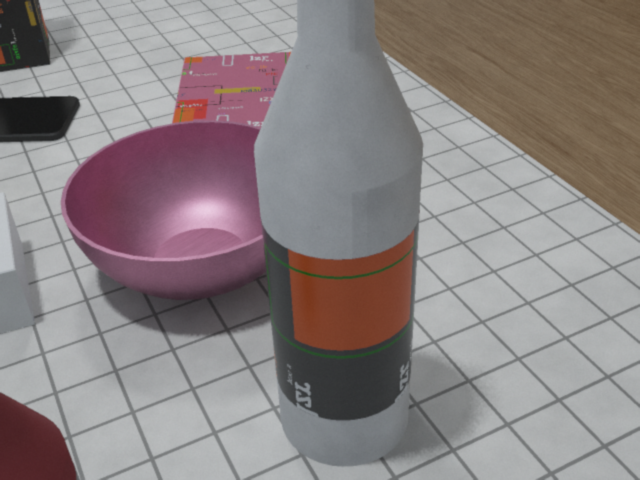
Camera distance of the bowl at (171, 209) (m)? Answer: 0.615
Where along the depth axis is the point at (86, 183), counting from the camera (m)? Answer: 0.569
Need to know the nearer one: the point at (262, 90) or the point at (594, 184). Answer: point at (262, 90)
